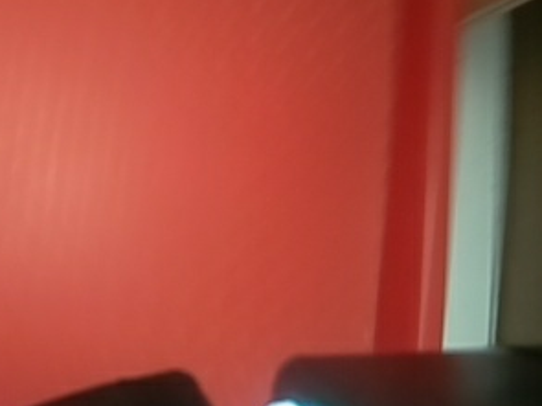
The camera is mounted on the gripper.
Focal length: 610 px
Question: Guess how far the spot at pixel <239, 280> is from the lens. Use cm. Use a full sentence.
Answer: The spot at pixel <239, 280> has a depth from the camera of 21.9 cm.

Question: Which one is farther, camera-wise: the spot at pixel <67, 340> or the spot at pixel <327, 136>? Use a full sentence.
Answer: Of the two, the spot at pixel <67, 340> and the spot at pixel <327, 136>, the farther is the spot at pixel <327, 136>.

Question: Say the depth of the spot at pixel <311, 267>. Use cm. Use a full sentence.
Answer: From where the picture was taken, the spot at pixel <311, 267> is about 23.2 cm away.

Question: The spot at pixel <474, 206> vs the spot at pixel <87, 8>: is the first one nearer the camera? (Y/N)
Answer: N

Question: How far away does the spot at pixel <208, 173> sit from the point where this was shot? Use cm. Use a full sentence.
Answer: The spot at pixel <208, 173> lies at roughly 21.8 cm from the camera.

